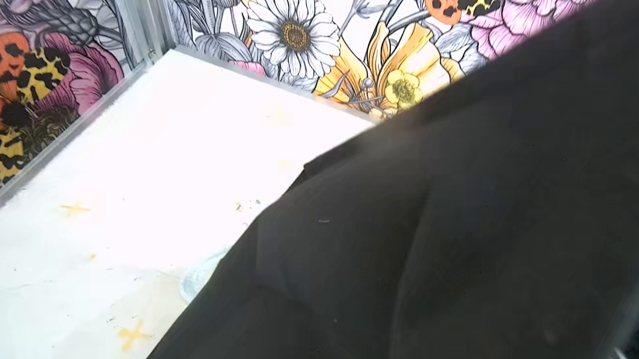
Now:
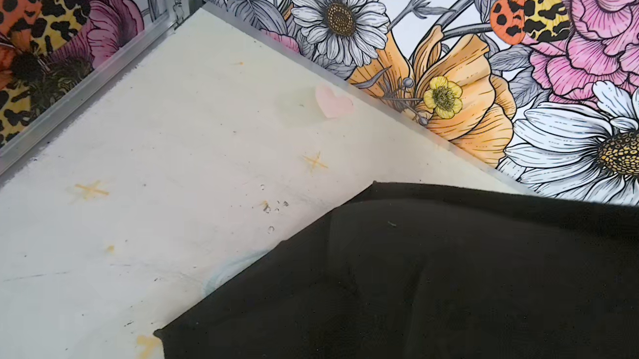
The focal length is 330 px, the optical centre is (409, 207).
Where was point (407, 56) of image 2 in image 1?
[361, 57]
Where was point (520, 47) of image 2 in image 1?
[460, 26]
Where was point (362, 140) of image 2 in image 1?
[329, 140]
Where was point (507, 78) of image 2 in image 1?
[456, 58]
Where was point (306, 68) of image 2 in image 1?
[274, 88]
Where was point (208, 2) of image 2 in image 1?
[179, 45]
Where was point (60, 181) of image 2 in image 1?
[46, 205]
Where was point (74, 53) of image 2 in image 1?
[59, 101]
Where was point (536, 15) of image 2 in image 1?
out of view
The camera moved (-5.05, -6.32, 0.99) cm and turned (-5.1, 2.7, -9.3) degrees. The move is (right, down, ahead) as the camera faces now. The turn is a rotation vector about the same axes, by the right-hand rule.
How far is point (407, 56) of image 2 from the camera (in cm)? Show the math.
Same point in image 1: (361, 57)
Lens distortion: small, but non-square pixels can throw off triangulation
Depth by eye ~ 44.4 cm
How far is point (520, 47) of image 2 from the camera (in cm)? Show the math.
Same point in image 1: (460, 26)
Lens distortion: small, but non-square pixels can throw off triangulation
Depth by eye ~ 40.3 cm
